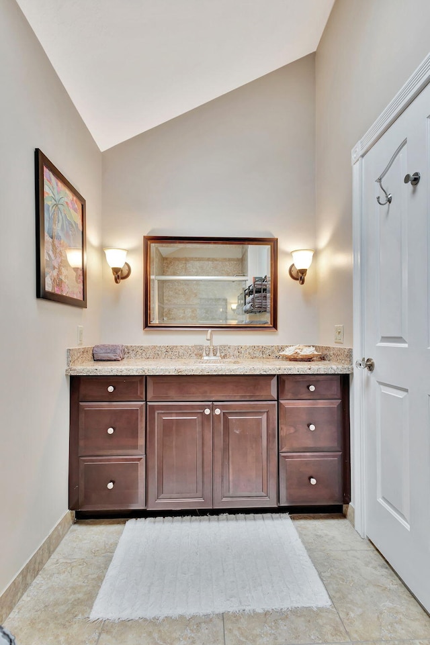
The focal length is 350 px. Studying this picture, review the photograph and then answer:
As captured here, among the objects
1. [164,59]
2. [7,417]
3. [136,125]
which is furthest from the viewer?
[136,125]

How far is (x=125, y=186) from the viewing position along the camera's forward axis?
2.57 meters

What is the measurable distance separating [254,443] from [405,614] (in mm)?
915

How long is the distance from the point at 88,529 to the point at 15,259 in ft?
4.76

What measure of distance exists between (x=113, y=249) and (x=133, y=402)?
1.10 meters

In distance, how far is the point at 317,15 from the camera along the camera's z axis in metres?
2.21

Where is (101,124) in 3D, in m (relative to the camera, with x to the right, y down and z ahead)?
(-0.73, -1.27, 2.27)

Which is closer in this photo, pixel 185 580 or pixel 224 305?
pixel 185 580

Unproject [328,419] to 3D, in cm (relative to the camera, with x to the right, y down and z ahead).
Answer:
(64, 55, 200)

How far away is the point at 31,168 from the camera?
5.06ft

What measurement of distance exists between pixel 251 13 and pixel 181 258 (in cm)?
145

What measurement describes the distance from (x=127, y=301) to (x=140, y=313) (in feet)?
0.41

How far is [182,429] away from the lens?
196 cm

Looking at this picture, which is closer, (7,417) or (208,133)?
(7,417)

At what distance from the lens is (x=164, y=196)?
8.46 feet

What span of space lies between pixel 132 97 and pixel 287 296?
5.38ft

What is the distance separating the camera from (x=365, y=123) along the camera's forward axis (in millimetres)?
1822

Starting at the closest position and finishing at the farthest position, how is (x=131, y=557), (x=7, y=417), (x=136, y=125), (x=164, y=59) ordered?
(x=7, y=417) < (x=131, y=557) < (x=164, y=59) < (x=136, y=125)

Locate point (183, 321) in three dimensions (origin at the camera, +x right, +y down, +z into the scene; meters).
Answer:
(-0.23, -0.01, 2.55)

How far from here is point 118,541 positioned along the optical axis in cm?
178

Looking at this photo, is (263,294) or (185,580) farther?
(263,294)

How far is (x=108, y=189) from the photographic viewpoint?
2.56 metres

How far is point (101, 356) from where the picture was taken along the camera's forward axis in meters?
2.26
